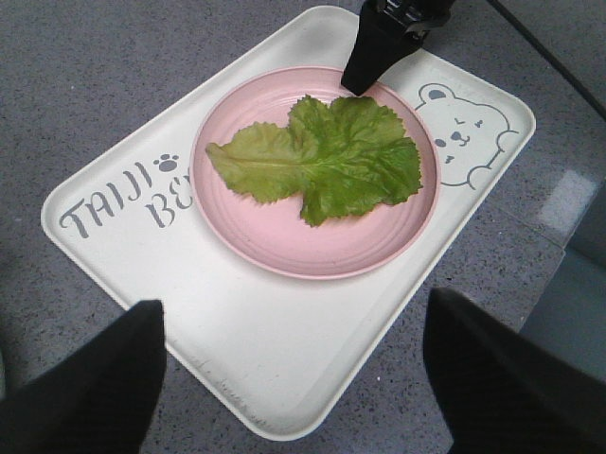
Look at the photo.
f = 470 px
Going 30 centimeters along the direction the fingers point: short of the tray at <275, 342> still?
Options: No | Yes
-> No
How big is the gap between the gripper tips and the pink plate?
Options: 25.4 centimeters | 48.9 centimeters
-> 25.4 centimeters
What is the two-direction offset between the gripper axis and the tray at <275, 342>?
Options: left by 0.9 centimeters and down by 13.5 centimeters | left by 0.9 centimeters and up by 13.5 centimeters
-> left by 0.9 centimeters and down by 13.5 centimeters
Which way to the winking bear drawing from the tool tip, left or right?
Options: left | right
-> right
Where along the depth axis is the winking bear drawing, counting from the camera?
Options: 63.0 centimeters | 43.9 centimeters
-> 43.9 centimeters
